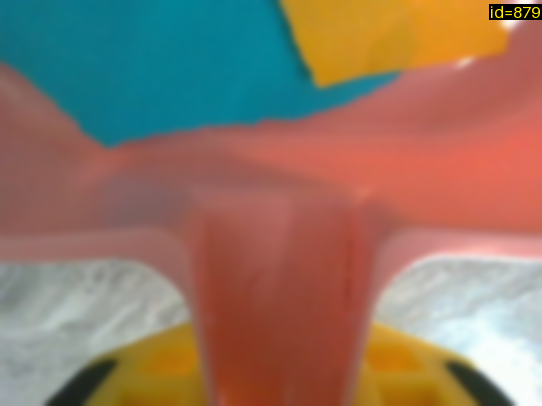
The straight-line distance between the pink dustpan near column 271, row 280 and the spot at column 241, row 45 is 4.2 cm.
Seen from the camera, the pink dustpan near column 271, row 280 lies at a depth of 5.6 cm.
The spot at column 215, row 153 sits 6.1 cm from the camera.
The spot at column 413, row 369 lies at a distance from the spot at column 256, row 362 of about 3.2 cm.
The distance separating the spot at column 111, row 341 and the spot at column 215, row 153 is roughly 9.2 cm.
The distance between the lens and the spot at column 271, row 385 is 6.3 cm.
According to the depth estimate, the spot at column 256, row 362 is 6.1 cm from the camera.
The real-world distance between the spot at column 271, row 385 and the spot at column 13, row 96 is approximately 7.3 cm.
